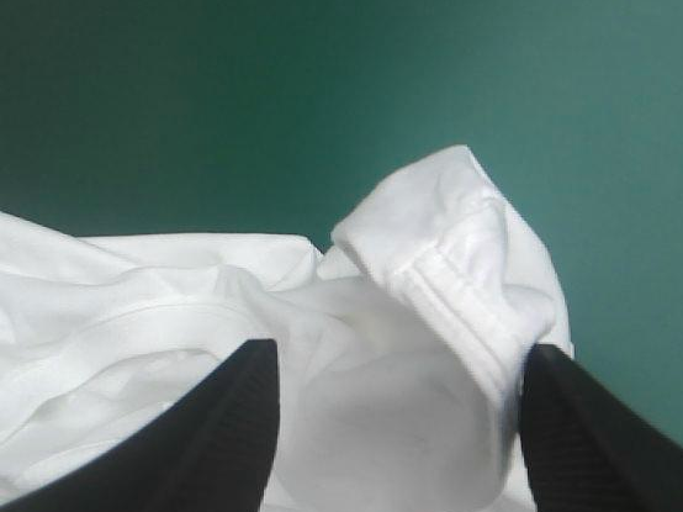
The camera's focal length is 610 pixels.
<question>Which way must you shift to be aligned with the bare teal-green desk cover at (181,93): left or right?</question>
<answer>Compared with the jaws, the bare teal-green desk cover is off to the left.</answer>
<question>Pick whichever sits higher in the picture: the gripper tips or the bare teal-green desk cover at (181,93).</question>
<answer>The bare teal-green desk cover at (181,93) is higher in the picture.</answer>
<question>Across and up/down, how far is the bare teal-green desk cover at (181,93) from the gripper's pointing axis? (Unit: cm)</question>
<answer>To line the gripper up with the bare teal-green desk cover at (181,93) in its own frame, it should move 11.1 cm to the left and 2.5 cm up.</answer>
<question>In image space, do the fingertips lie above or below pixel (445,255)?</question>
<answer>The fingertips appear below pixel (445,255) in the camera image.</answer>
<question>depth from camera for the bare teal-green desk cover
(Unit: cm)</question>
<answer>Relative to the camera, the bare teal-green desk cover sits at a depth of 31.5 cm.</answer>
